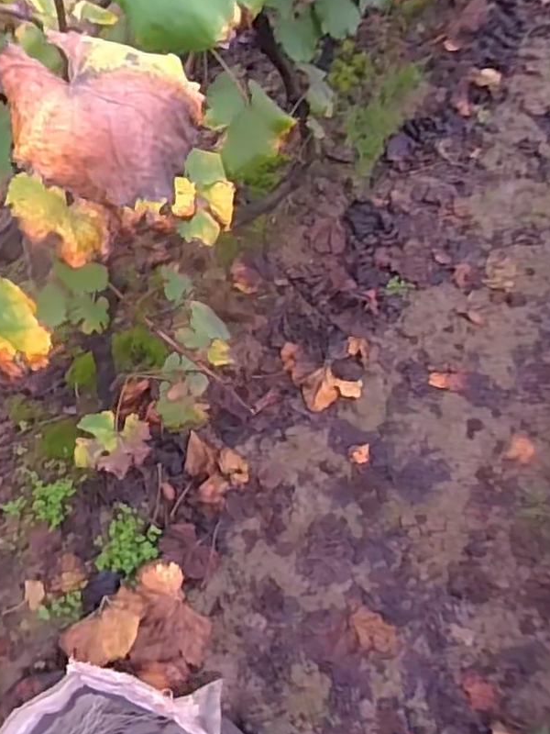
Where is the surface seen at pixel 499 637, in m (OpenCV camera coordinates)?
(0.459, 0.570, 1.285)

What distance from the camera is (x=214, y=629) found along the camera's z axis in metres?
1.353

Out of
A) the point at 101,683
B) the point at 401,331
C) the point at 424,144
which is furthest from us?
the point at 424,144

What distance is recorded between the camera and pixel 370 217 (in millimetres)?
1945

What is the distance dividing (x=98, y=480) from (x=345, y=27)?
117.6 centimetres

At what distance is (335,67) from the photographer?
6.866 feet

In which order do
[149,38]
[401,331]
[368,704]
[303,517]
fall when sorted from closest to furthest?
1. [149,38]
2. [368,704]
3. [303,517]
4. [401,331]

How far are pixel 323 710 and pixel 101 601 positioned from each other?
0.546 meters

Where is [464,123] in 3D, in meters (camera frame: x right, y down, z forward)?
(0.591, -0.775, 2.071)

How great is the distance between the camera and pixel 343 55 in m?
2.112

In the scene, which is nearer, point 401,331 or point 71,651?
point 71,651

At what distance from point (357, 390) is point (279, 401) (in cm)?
21.4

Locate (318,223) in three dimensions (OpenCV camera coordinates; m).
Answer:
(0.122, -0.445, 1.948)

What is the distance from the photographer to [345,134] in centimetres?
200.7

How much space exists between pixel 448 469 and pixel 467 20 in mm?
1571

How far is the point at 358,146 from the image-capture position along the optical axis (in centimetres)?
199.4

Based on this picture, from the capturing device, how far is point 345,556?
4.767 ft

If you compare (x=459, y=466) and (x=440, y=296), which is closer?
(x=459, y=466)

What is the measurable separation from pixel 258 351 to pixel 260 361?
1.16 inches

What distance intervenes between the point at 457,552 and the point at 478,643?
0.640 ft

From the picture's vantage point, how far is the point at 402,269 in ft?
6.183

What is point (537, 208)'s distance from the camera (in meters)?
1.885

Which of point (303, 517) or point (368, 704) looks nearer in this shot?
point (368, 704)
